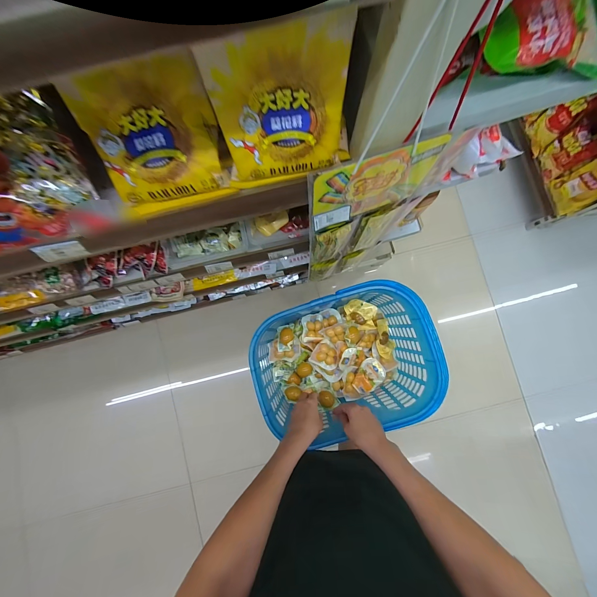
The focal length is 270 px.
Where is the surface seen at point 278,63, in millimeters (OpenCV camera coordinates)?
(-18, -221, 252)

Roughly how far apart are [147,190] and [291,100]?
195 mm

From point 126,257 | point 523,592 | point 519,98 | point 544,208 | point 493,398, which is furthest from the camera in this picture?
point 493,398

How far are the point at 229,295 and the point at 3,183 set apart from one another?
2.661ft

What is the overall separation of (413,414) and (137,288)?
2.202ft

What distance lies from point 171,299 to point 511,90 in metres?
0.87

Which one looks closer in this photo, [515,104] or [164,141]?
[164,141]

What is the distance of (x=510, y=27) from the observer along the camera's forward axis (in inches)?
11.02

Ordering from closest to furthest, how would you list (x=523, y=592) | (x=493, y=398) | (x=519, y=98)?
(x=523, y=592)
(x=519, y=98)
(x=493, y=398)

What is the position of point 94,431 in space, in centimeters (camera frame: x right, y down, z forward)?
(-110.6, 72.1, 145.0)

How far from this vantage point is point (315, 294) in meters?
1.33

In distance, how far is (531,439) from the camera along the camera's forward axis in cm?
122.7

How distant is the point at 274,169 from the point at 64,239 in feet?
0.97

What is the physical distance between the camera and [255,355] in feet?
1.92

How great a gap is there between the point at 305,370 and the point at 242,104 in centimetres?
60.5

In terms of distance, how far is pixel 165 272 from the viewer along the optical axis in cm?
57.2

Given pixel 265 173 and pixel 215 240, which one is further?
pixel 215 240

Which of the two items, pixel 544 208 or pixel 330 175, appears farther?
pixel 544 208

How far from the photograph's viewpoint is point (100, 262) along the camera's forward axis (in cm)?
54.5

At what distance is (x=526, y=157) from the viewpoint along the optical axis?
1.18m

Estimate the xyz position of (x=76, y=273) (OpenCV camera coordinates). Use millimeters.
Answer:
(-483, -55, 582)

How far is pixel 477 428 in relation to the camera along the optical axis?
1.41 meters

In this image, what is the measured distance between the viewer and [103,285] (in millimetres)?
566
